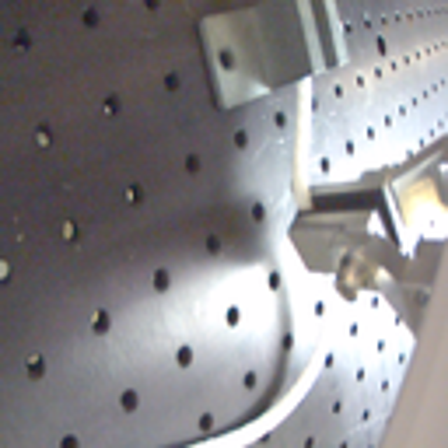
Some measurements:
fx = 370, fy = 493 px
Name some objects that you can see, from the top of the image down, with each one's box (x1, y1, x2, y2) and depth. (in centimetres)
metal bracket: [200, 0, 346, 108], 14.8 cm
metal pegboard: [0, 0, 448, 448], 12.6 cm
white cable: [189, 329, 326, 448], 14.5 cm

